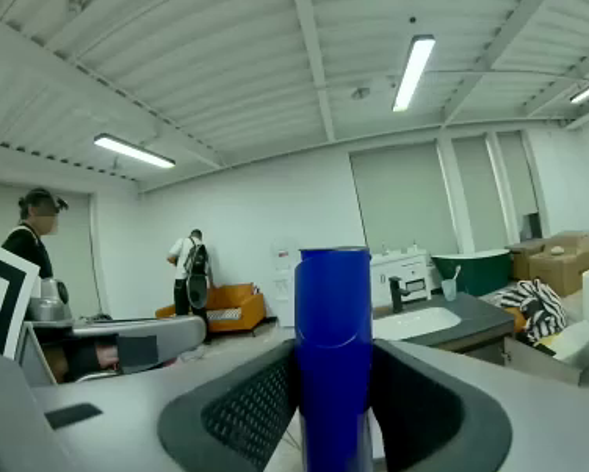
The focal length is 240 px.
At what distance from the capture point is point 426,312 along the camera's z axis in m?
0.994

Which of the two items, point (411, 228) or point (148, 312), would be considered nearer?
point (411, 228)

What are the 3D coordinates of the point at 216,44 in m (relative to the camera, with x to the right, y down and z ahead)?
(-0.687, -1.515, 1.574)

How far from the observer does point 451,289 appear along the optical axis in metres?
1.031

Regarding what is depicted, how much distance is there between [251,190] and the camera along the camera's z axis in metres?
3.924

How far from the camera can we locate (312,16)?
1.244 metres

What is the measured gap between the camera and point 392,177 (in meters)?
3.438

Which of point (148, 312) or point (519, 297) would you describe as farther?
point (148, 312)

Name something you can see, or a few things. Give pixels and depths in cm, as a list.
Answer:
- blue bottle (336, 397): 9.6 cm

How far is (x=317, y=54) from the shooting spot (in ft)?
5.306

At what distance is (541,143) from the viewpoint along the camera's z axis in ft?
8.488

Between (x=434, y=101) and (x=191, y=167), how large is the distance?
4058mm

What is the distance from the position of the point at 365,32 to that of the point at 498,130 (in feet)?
10.565

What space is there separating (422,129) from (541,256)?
2645 mm

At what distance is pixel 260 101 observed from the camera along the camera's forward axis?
8.109ft

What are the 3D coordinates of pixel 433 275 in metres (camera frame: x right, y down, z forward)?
(2.141, 0.637, 3.232)

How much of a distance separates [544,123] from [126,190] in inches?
311.04

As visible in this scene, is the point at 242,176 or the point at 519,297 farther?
the point at 242,176
